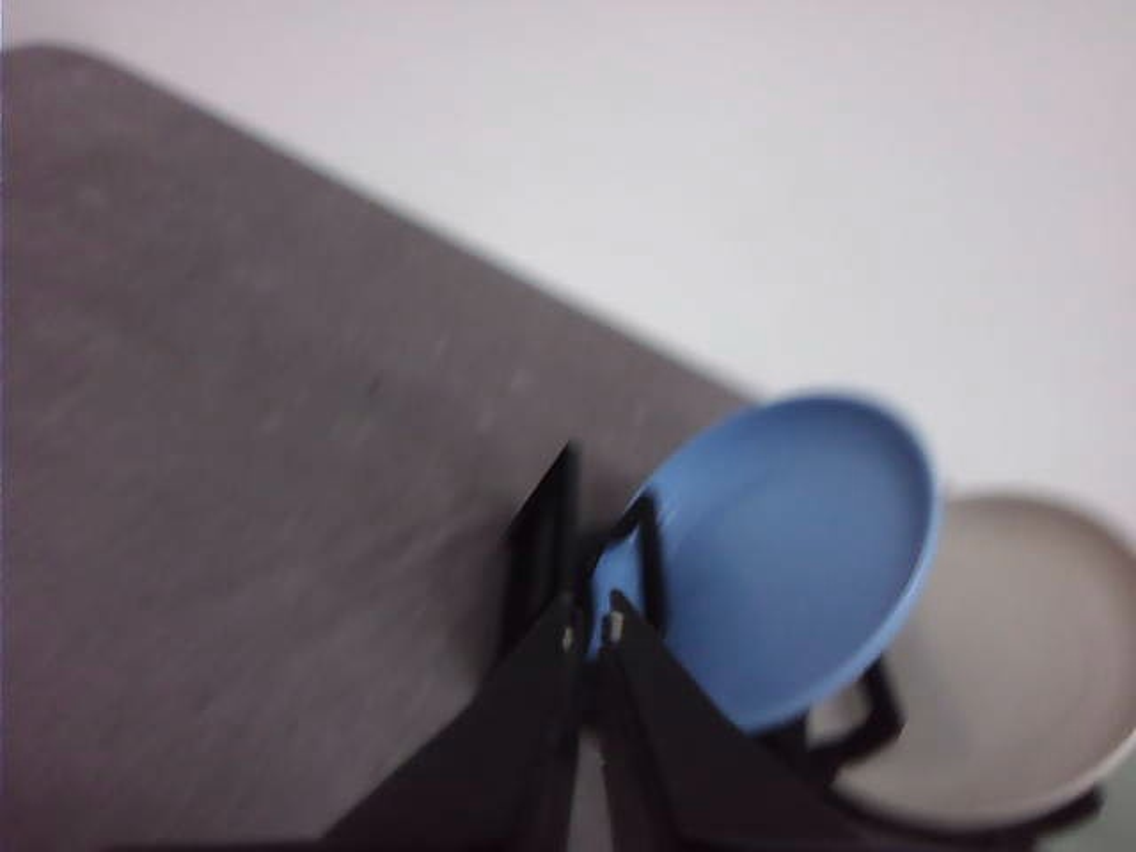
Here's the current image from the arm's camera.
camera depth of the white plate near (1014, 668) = 0.443 m
